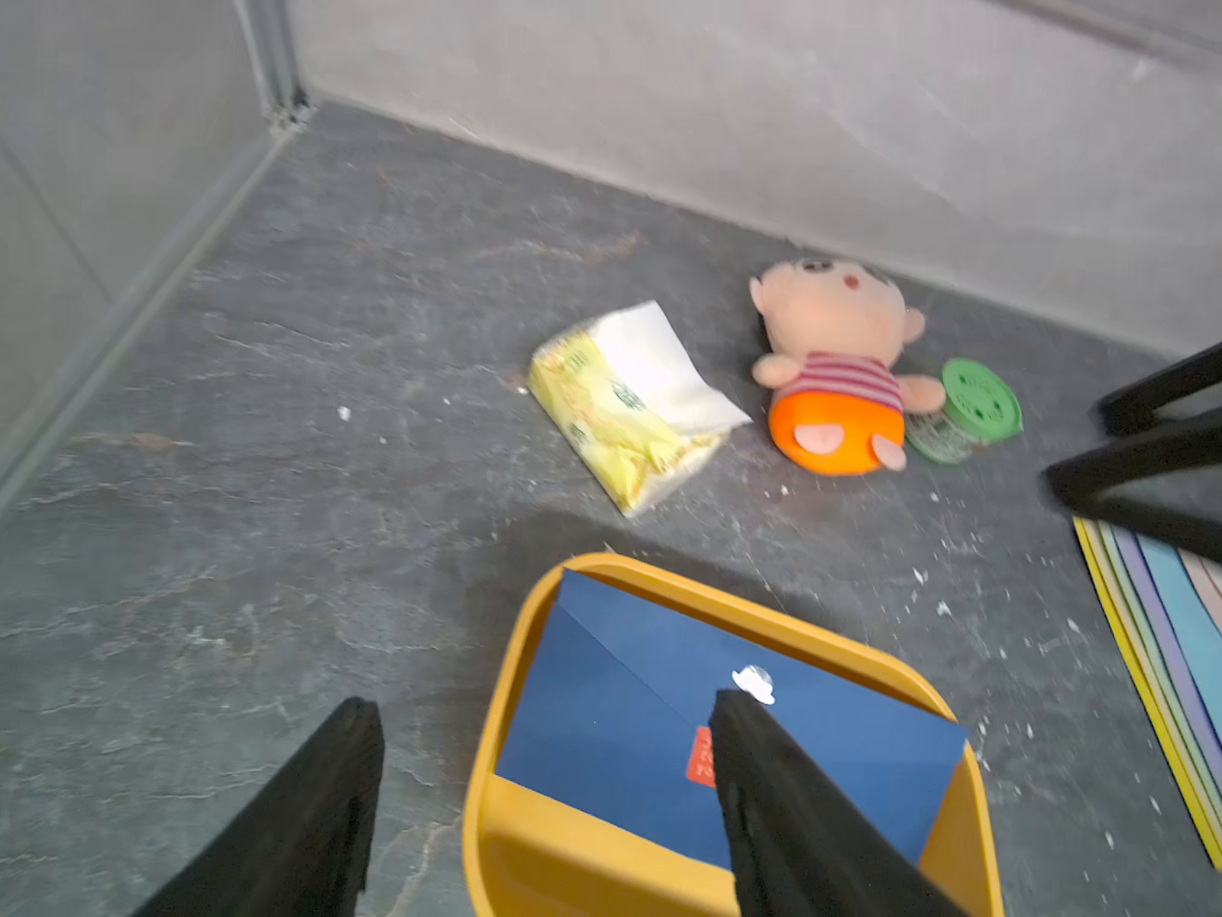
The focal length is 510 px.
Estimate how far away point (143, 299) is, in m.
0.431
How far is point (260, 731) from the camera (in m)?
0.266
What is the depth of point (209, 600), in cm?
29.0
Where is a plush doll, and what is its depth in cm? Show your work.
Pixel: (839, 322)
Opposite edges: (835, 260), (858, 473)
Apparent size = √((858 - 835)² + (473 - 260)²) = 214 px
Real size ≈ 15.5 cm
Depth = focal length × real size / apparent size = 510 × 15.5 / 214 = 36.9 cm
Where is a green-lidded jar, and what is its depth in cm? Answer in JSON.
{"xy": [977, 418], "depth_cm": 40.1}
